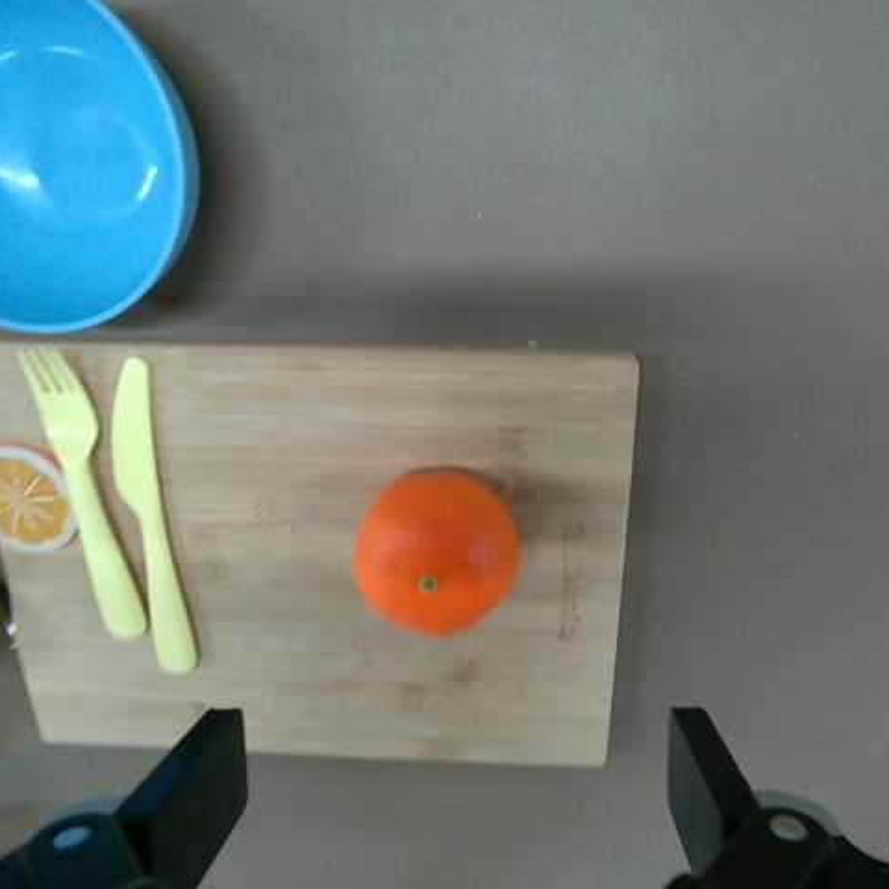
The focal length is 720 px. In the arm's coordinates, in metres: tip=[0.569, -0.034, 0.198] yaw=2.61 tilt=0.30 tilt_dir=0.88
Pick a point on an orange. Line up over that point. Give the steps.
Orange: pixel (436, 550)
Where the gripper would land: (501, 431)
Offset right in the picture ~ -0.025 m
Offset up in the picture ~ -0.032 m
Picture right, in the arm's axes = (cos(yaw), sin(yaw)) = (cos(2.61), sin(2.61)) = (-0.862, 0.507)
Picture up, in the arm's axes = (-sin(yaw), cos(yaw)) = (-0.507, -0.862)
Move = offset right * picture right + offset up * picture up = -0.025 * (-0.862, 0.507) + (-0.032) * (-0.507, -0.862) = (0.038, 0.015) m
Goal = tip + move = (0.569, -0.034) + (0.038, 0.015) = (0.607, -0.019) m
Distance to move = sqrt(0.038**2 + 0.015**2) = 0.041 m
Lined up before moving (within 0.02 m)? 0.041 >= 0.02, so no
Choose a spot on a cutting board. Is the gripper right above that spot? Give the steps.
Cutting board: pixel (276, 667)
Where the gripper would land: (501, 431)
Offset right in the picture ~ -0.126 m
Offset up in the picture ~ -0.135 m
Picture right, in the arm's axes = (cos(yaw), sin(yaw)) = (cos(2.61), sin(2.61)) = (-0.862, 0.507)
Picture up, in the arm's axes = (-sin(yaw), cos(yaw)) = (-0.507, -0.862)
Move = offset right * picture right + offset up * picture up = -0.126 * (-0.862, 0.507) + (-0.135) * (-0.507, -0.862) = (0.177, 0.052) m
Goal = tip + move = (0.569, -0.034) + (0.177, 0.052) = (0.746, 0.018) m
Distance to move = sqrt(0.177**2 + 0.052**2) = 0.184 m
Lined up (within 0.02 m)? 0.184 >= 0.02, so no
